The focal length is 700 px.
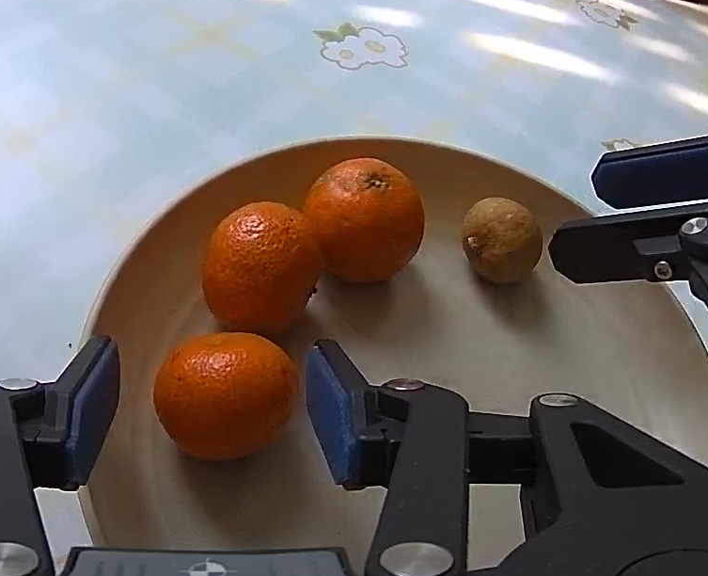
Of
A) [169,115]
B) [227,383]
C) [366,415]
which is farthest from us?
[169,115]

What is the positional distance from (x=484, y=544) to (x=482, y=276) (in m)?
0.09

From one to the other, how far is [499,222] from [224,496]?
123 mm

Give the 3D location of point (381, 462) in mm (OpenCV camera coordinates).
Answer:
(5, 28, 110)

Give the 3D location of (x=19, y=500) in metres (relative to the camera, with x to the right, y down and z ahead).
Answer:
(-0.036, 0.025, 0.069)

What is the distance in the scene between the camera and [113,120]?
0.25 meters

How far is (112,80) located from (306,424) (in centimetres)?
16.9

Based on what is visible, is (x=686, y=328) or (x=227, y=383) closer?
(x=227, y=383)

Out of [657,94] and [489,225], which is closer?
[489,225]

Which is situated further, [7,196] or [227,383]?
[7,196]

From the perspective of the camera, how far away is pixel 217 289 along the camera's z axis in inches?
7.17

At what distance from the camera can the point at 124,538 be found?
14.5 centimetres

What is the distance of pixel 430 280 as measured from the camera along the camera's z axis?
238mm

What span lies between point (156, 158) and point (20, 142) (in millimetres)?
53

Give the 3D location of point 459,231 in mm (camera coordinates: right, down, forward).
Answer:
(38, -20, 249)

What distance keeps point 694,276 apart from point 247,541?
128 mm

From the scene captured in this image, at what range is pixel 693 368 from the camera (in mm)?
220

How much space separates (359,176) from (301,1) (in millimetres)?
172

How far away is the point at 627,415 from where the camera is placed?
0.22 meters

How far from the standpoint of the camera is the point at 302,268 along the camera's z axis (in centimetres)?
18.7

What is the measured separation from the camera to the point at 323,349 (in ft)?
0.48

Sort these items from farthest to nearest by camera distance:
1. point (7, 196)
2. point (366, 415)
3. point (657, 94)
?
point (657, 94)
point (7, 196)
point (366, 415)

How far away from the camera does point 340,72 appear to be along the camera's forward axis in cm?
30.6
